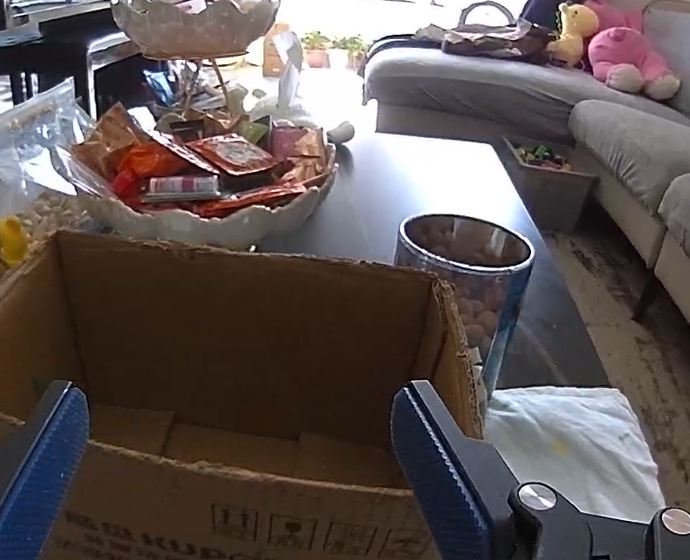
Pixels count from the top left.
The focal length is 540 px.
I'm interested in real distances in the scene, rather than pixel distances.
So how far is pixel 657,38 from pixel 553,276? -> About 213.1 centimetres, straight-line.
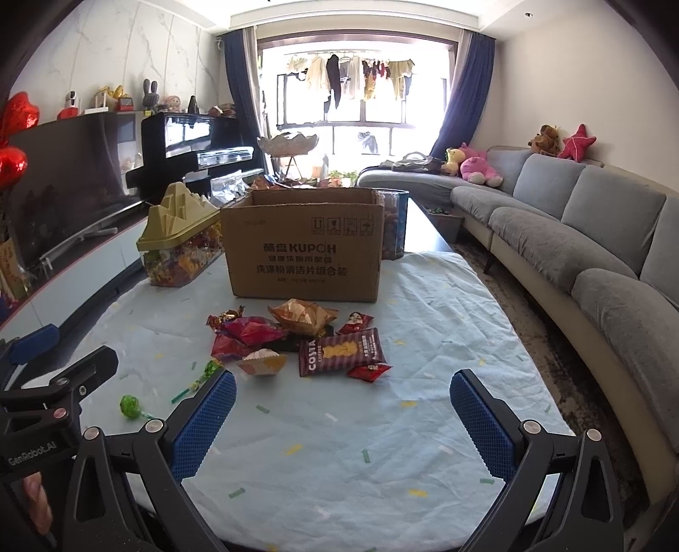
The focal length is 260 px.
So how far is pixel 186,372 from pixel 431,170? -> About 244.0 centimetres, straight-line.
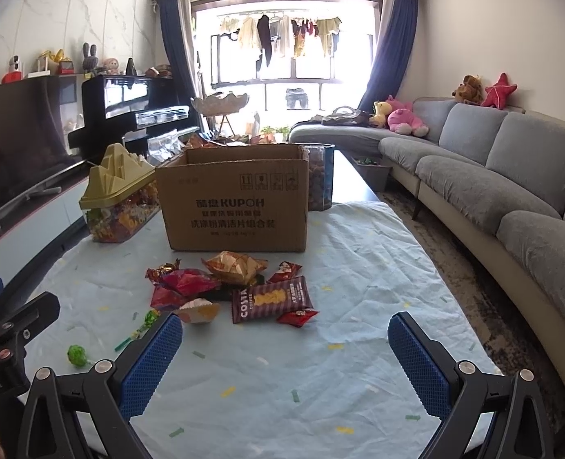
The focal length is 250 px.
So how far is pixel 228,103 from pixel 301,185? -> About 50.1 centimetres, straight-line.
